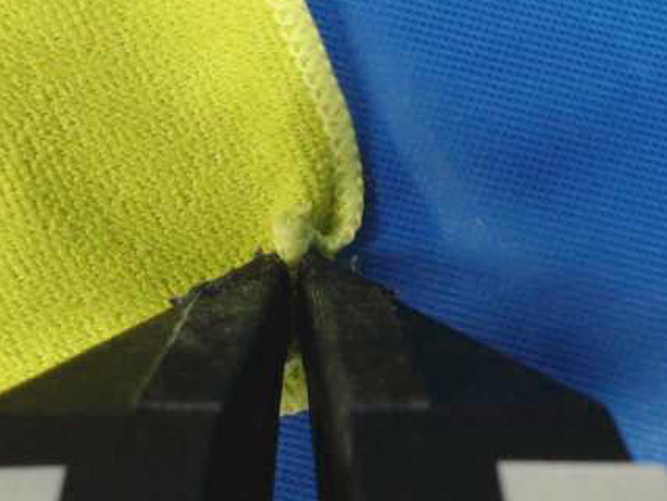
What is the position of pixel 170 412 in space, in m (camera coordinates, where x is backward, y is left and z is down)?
(-0.079, 0.013, 0.013)

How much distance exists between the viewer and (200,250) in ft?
0.530

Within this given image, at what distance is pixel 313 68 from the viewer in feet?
0.527

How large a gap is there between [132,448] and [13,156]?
0.308 ft

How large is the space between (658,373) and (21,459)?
0.354 feet

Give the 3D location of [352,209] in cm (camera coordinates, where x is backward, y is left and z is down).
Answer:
(-16.2, -0.3, -0.6)

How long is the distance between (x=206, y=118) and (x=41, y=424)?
9.1cm

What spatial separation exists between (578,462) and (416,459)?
0.012 metres

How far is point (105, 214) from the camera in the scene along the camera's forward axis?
0.160m

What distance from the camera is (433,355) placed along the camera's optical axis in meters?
0.098

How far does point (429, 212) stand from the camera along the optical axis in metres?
0.151

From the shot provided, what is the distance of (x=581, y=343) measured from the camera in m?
0.155

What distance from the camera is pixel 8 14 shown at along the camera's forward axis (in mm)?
158

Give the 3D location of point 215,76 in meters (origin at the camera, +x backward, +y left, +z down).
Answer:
(-0.162, 0.019, -0.028)

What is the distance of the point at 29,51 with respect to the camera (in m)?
0.158

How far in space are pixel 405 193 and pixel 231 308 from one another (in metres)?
0.043

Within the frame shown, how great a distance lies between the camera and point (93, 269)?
15.9cm

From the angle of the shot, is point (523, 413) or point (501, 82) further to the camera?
point (501, 82)

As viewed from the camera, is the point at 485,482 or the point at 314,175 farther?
the point at 314,175

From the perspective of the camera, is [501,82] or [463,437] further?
[501,82]
